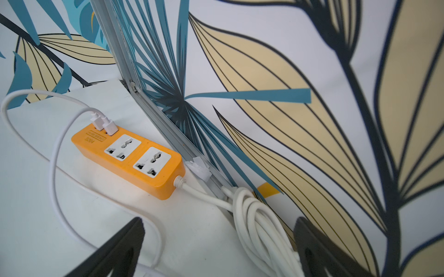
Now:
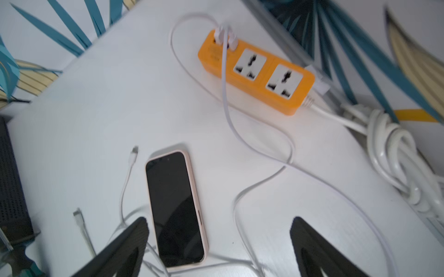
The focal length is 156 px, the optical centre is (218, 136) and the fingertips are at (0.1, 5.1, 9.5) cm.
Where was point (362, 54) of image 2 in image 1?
[224, 146]
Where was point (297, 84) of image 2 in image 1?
[165, 164]
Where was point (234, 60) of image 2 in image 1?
[108, 143]
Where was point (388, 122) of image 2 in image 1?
[247, 196]
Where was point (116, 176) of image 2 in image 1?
out of view
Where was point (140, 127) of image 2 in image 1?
out of view
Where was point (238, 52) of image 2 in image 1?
[115, 137]
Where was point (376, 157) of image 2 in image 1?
[241, 236]
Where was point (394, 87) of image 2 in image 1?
[248, 168]
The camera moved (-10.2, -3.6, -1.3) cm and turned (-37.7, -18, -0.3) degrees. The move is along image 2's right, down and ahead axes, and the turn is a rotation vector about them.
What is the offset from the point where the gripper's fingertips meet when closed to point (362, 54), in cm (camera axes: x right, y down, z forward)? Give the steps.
In image 1: (224, 146)
Lens distortion: small
Without the rotation = (224, 146) rotated by (37.7, 18, 0.3) degrees = (285, 26)
Shift in x = 285 − 362 = -77 px
Pixels from centre = 285 − 218 = 67 px
Depth = (focal length × move right − pixels from centre × move ahead) / shift = (156 × (-10.2) − 67 × (-1.3)) / (-77) = (-1591.2 − (-87.1)) / (-77) = -1504.1 / (-77) = 19.5 cm
Right of the camera ≈ 18.1 cm
Down from the camera ≈ -9.5 cm
Offset = (right, down, depth) − fingertips = (18.1, -9.5, 19.5) − (0.1, 5.1, 9.5) = (18.0, -14.6, 10.0) cm
Between the fingers? no
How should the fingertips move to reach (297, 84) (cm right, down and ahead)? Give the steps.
In image 1: (165, 164)
Lens distortion: small
Without the rotation = (165, 164) rotated by (37.7, 18, 0.3) degrees = (215, 55)
Shift in x = 215 − 297 = -82 px
Pixels from centre = 215 − 218 = -3 px
Depth = (focal length × move right − pixels from centre × move ahead) / shift = (156 × (-10.2) − (-3) × (-1.3)) / (-82) = (-1591.2 − 3.9) / (-82) = -1595.1 / (-82) = 19.5 cm
Right of the camera ≈ 10.0 cm
Down from the camera ≈ -6.0 cm
Offset = (right, down, depth) − fingertips = (10.0, -6.0, 19.5) − (0.1, 5.1, 9.5) = (9.9, -11.1, 10.0) cm
Between the fingers? no
